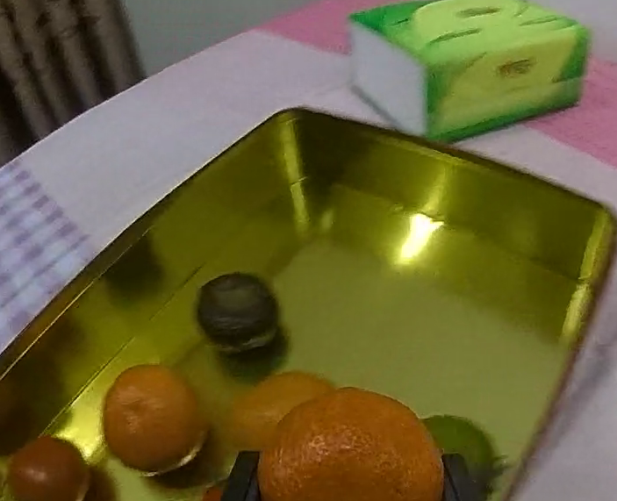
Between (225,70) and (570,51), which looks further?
(225,70)

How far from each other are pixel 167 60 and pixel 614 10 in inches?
34.30

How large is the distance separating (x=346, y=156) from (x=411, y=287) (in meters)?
0.078

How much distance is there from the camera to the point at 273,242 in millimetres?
271

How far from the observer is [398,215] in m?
0.272

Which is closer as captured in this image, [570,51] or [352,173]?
[352,173]

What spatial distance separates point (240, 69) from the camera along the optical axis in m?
0.434

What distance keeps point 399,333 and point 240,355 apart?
0.068m

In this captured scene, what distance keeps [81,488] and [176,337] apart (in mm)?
83

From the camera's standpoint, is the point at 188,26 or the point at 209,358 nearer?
the point at 209,358

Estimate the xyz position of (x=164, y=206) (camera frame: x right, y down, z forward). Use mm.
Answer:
(-63, -20, 233)

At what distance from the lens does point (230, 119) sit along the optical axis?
37.2 cm

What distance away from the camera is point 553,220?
217 mm

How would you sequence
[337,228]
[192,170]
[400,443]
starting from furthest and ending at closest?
[192,170]
[337,228]
[400,443]

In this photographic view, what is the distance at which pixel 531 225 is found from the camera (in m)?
0.227

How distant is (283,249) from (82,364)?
111 millimetres

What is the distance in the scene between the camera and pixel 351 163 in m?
0.276

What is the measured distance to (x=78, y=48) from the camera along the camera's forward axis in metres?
1.000

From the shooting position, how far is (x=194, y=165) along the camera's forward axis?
337 millimetres

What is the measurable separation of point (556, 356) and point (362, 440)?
14.0 centimetres

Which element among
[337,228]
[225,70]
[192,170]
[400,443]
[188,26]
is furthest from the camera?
[188,26]

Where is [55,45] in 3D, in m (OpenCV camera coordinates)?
(-0.517, -0.433, 0.971)

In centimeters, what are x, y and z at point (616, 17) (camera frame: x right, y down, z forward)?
(24.2, -20.0, 36.0)
